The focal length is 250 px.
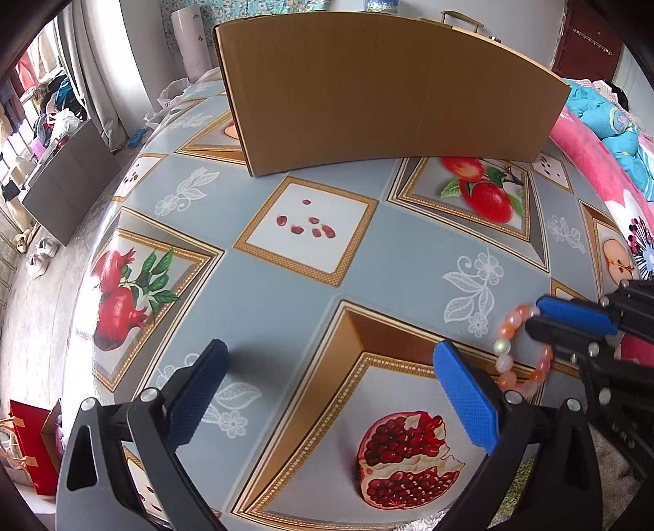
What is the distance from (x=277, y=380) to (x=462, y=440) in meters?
0.10

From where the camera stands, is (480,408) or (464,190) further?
(464,190)

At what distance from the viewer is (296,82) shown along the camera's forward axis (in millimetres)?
108

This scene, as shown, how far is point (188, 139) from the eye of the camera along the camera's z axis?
204 millimetres

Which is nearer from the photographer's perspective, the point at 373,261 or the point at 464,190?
the point at 373,261

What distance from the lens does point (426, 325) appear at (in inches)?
4.59

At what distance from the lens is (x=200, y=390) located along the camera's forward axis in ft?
0.26

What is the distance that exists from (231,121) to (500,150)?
0.887 ft

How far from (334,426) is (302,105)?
0.554 ft

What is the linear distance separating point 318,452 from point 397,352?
59 millimetres

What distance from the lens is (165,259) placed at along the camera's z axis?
13.7 cm

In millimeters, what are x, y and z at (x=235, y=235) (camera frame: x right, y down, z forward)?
(-56, -24, 144)

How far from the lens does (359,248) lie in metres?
0.14

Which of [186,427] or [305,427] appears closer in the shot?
[186,427]

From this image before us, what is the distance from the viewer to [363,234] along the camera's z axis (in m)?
0.14

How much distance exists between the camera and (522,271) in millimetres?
129

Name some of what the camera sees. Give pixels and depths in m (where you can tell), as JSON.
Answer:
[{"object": "table", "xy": [409, 266], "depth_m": 0.132}, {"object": "open cardboard box", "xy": [384, 90], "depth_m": 0.119}, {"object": "grey cabinet", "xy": [70, 180]}]

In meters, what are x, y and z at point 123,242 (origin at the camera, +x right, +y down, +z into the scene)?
(-0.157, -0.025, 0.145)
